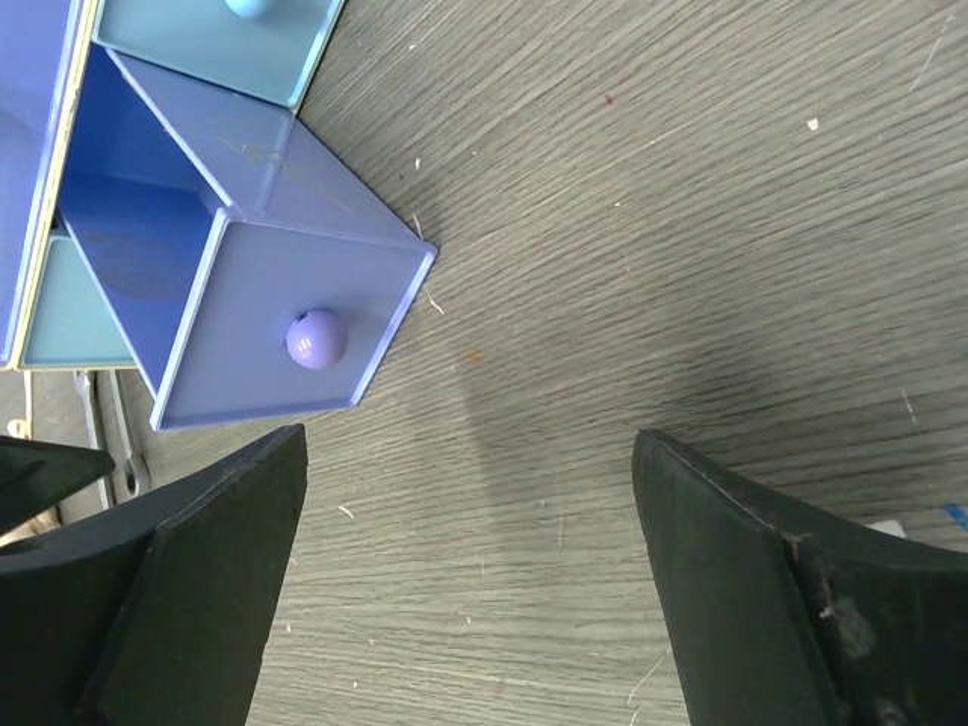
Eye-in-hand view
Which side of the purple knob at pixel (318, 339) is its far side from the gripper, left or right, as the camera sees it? left
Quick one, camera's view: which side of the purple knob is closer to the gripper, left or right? right
